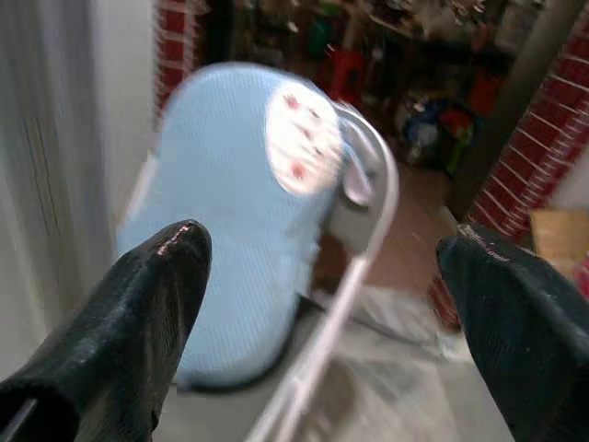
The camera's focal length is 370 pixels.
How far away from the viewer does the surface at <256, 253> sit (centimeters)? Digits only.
52.8
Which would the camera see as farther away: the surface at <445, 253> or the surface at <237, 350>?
surface at <237, 350>
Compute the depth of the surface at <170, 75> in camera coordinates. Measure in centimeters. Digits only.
77.3
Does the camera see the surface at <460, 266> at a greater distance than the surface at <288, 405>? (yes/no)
No.
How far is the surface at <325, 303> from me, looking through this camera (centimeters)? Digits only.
60.4
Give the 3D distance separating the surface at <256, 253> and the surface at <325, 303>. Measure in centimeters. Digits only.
15.6
